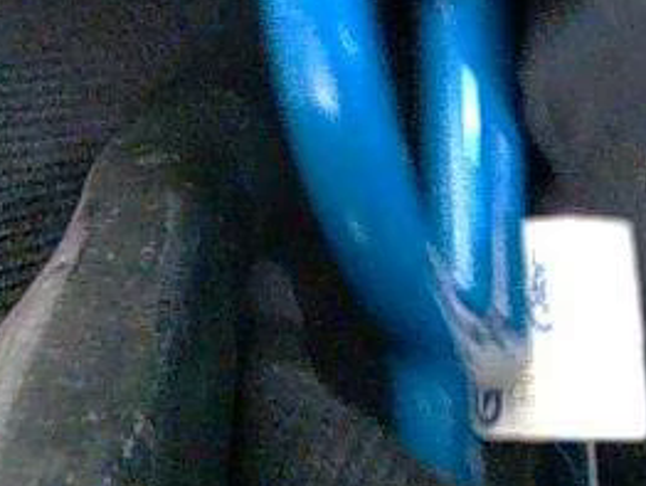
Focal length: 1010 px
(1) Which is the more distant of pixel x=257, y=235 and the white label @ x=563, y=366?
Solution: The white label @ x=563, y=366.
(2) Which of these is closer to the viewer: pixel x=139, y=218 or pixel x=573, y=410?
Solution: It looks like pixel x=139, y=218 is nearer.
(3) What's the distance to the black garment @ x=573, y=8 from the camera position?
Solution: It's 0.118 m away.
